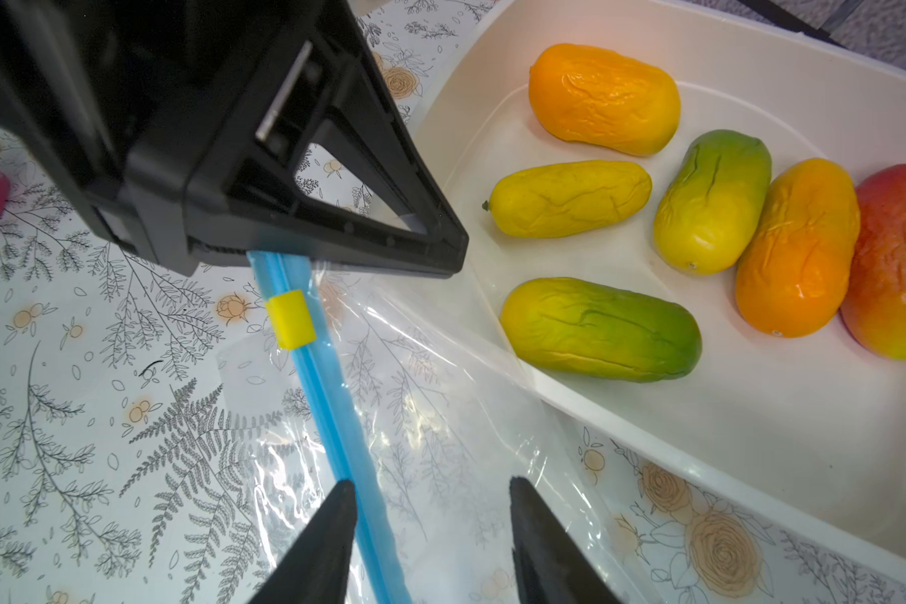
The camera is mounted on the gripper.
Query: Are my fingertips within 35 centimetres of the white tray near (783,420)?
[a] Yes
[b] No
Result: a
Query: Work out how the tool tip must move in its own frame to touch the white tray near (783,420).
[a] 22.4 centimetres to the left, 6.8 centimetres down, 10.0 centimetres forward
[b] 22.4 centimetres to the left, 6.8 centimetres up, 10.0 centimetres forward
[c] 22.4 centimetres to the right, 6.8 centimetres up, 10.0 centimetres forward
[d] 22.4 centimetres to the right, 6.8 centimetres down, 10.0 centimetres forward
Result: d
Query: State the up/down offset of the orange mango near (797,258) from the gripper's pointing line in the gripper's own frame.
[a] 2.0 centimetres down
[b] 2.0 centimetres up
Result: b
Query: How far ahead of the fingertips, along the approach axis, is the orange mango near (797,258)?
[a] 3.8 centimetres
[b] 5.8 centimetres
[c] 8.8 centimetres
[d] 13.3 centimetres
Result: d
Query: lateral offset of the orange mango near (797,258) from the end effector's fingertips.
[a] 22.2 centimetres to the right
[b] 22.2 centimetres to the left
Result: a
